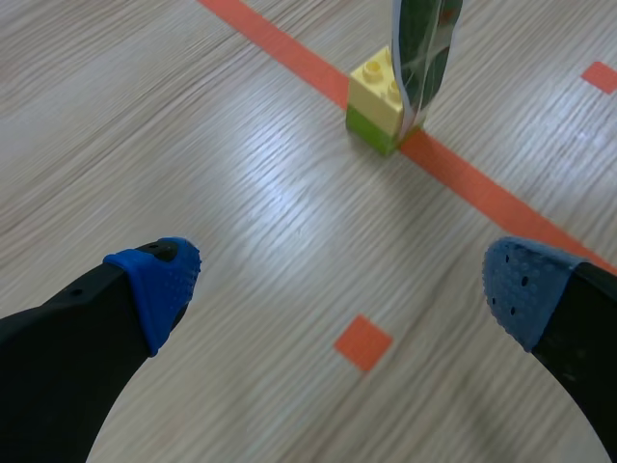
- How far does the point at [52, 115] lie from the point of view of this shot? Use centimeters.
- Roughly 22.6 cm from the viewpoint.
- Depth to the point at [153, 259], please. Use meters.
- Close to 0.091 m.
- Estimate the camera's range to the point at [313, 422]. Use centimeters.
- Somewhere near 16.1 cm.
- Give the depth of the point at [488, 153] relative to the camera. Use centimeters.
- Its depth is about 20.8 cm.
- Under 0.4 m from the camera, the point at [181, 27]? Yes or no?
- yes
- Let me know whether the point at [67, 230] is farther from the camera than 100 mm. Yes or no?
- yes
